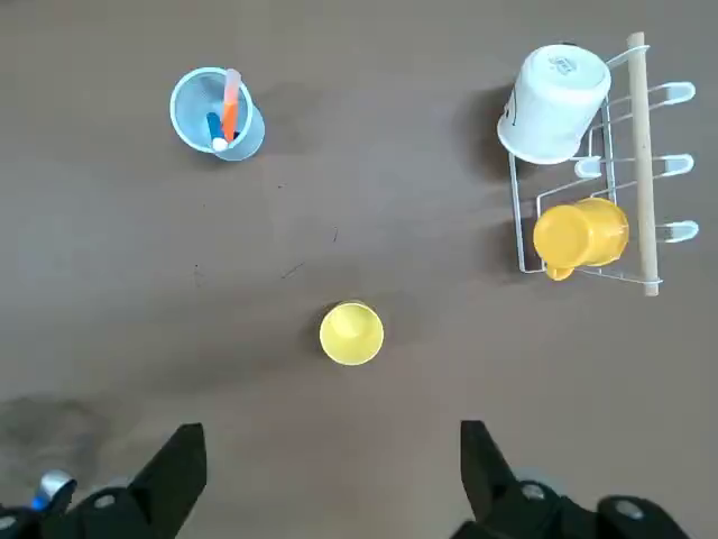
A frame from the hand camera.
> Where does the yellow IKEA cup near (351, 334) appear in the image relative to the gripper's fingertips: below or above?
above
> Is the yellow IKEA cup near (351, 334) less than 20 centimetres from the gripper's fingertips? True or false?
false
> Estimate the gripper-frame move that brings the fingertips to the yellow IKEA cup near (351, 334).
left by 0.4 centimetres, down by 7.5 centimetres and forward by 40.7 centimetres
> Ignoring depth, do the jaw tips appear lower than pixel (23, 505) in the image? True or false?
false
